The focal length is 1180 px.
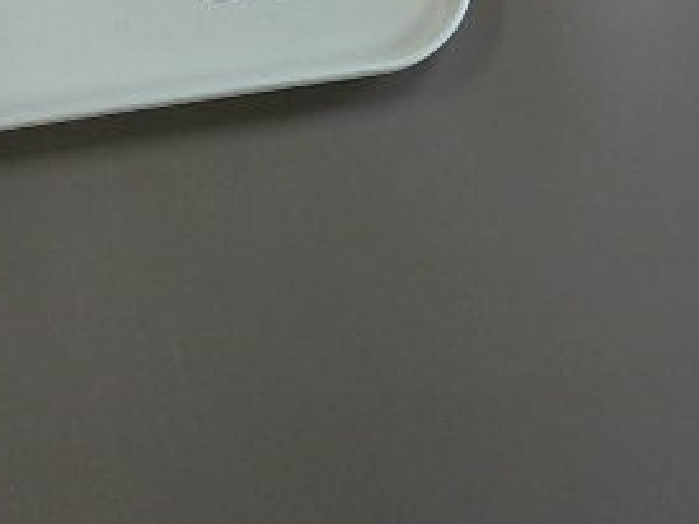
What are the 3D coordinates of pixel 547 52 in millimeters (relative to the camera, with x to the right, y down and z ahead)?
(67, -71, 391)

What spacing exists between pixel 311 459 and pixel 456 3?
0.153m

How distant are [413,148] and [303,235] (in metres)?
0.045

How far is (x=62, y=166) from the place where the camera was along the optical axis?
1.266 feet

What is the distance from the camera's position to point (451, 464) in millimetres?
374

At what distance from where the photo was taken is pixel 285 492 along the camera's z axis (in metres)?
0.373

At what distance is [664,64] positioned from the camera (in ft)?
1.283

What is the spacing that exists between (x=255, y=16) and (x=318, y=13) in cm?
2.1

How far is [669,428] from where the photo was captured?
14.77 inches

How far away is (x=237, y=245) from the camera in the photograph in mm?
383

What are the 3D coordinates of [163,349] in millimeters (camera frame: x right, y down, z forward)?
(-57, 27, 378)

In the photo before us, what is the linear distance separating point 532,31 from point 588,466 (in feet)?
0.472

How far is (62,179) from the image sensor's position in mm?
386

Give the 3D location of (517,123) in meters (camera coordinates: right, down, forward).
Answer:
(0.056, -0.046, 0.388)

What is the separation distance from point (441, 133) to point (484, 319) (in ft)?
0.205

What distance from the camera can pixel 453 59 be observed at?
1.284ft

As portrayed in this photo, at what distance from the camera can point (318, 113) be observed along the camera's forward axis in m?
0.389
